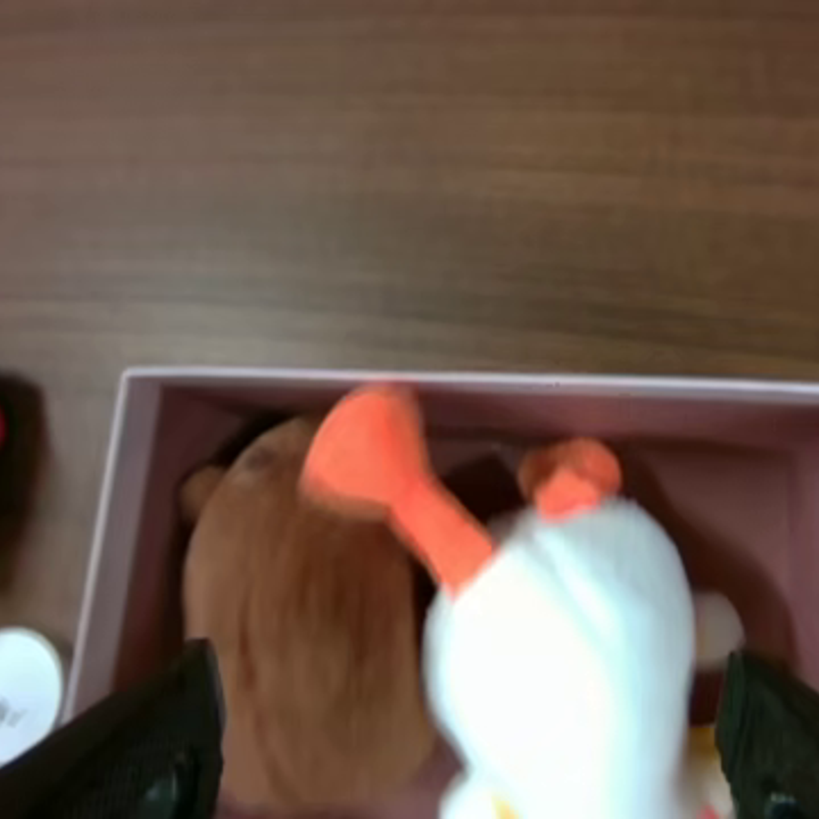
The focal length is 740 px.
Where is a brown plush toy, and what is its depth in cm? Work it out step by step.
Position in the image: (296, 572)
Edge pixels: (186, 630), (412, 600)
Size in pixels = sqrt((412 - 186)^2 + (630 - 600)^2) = 228 px
Actual size: about 5.9 cm
Depth = focal length * actual size / size in pixels = 740 * 5.9 / 228 = 19.1 cm
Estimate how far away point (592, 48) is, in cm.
30.0
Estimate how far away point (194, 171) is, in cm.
32.9
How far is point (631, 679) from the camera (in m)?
0.179
